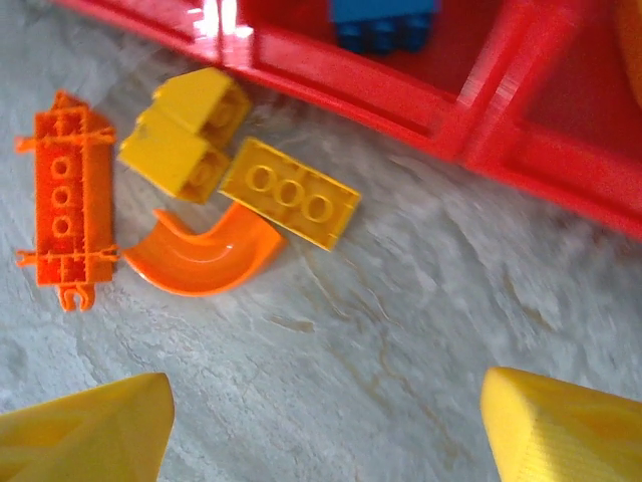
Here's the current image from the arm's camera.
Does moving the red tray located at (516,92) to the image centre require increasing its x-coordinate? no
A vertical line sweeps across the photo from right to left. Which does it reach last, the yellow rectangular plastic lego brick located at (268,181) or the orange lego located at (74,256)? the orange lego
True or false: from the camera, it is false that the yellow rectangular plastic lego brick located at (268,181) is left of the orange lego located at (74,256)? true
Does the red tray located at (516,92) appear somewhere other than right of the photo's centre? no
